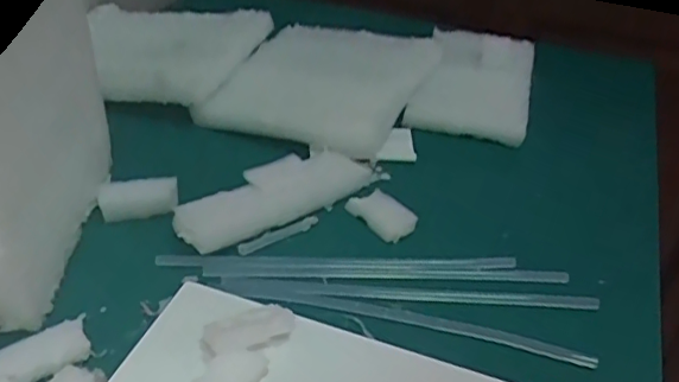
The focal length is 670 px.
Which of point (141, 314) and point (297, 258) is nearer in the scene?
point (141, 314)

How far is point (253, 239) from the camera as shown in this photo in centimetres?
52.0

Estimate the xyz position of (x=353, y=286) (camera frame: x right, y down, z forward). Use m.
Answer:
(0.010, 0.070, 0.494)

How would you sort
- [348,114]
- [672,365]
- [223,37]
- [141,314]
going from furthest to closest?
[672,365]
[223,37]
[348,114]
[141,314]

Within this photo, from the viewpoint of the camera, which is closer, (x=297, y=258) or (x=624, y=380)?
(x=297, y=258)

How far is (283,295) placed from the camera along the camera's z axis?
1.578 ft

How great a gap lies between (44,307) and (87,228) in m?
0.09

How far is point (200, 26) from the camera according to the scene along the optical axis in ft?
2.50

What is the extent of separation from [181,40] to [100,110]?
0.766ft

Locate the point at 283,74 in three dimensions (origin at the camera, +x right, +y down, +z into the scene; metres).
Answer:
(-0.054, -0.113, 0.650)

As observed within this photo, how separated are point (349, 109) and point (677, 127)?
339 mm

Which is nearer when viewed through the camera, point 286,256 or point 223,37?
point 286,256

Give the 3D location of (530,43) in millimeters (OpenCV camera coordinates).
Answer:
(216, -167, 761)

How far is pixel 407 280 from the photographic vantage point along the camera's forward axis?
49.5 centimetres

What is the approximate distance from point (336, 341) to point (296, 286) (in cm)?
6.2

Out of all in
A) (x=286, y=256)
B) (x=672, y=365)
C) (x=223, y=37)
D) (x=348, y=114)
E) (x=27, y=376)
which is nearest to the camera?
(x=27, y=376)

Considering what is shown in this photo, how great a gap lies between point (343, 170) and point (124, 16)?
372 mm

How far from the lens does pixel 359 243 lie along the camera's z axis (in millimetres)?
529

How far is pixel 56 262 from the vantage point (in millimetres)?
473

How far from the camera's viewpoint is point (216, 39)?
0.76m

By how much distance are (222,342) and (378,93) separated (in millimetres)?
319

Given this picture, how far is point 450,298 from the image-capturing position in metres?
0.49

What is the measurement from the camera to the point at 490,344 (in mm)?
461
